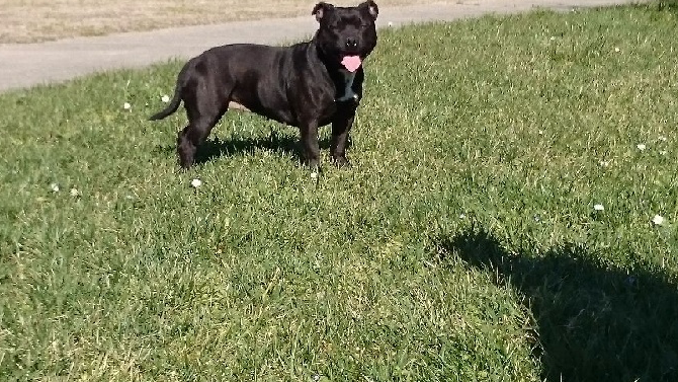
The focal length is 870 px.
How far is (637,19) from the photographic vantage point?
11.7 metres

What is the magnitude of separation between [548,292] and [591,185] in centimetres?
160

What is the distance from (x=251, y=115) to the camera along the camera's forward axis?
7.42 m

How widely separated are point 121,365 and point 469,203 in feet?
7.44

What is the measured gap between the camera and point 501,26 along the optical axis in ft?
37.1

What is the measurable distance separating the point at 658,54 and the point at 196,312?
7200mm

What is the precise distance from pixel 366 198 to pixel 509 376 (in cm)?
208

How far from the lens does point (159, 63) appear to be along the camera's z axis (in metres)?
9.48

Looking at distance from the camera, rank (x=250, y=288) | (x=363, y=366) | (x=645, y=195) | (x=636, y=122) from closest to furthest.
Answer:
(x=363, y=366)
(x=250, y=288)
(x=645, y=195)
(x=636, y=122)

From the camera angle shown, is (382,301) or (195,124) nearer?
(382,301)

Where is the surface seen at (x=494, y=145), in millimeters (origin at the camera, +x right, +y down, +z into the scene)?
(1081, -317, 6058)

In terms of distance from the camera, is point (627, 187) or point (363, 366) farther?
point (627, 187)

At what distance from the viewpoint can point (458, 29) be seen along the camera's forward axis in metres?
11.2

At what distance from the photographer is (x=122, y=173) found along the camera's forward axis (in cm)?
562

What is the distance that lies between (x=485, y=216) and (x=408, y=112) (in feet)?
8.18

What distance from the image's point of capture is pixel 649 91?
301 inches

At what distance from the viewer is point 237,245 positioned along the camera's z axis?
4399 mm

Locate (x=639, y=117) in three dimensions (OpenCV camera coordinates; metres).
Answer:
(2.33, -0.58, 6.79)

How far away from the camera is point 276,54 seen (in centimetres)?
582

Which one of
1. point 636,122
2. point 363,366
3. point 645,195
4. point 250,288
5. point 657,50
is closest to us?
point 363,366

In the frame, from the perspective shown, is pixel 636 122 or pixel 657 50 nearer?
pixel 636 122

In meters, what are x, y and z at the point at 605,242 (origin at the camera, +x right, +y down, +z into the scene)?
(1.30, 0.25, 4.27)

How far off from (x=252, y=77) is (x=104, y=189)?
1.23 meters
